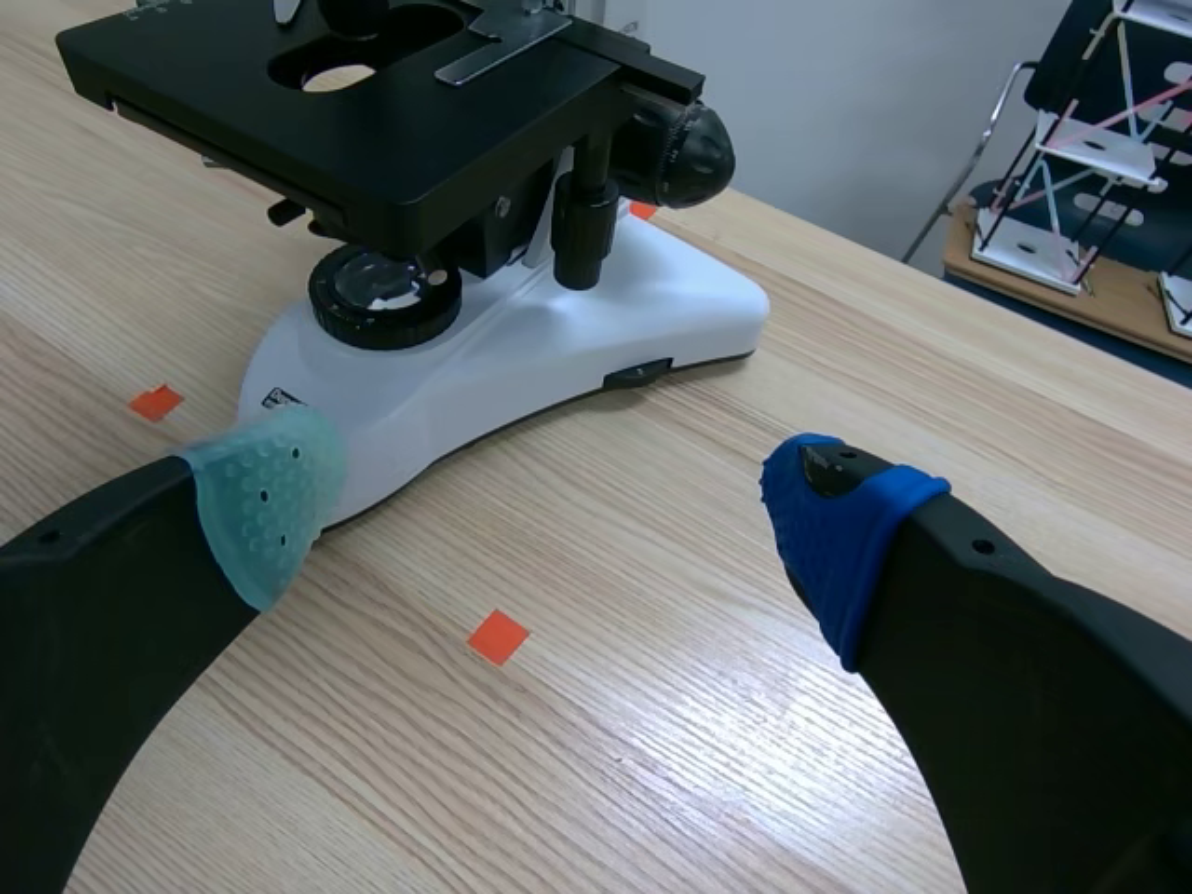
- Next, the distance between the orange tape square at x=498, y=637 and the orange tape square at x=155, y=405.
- Somewhere around 211 millimetres.
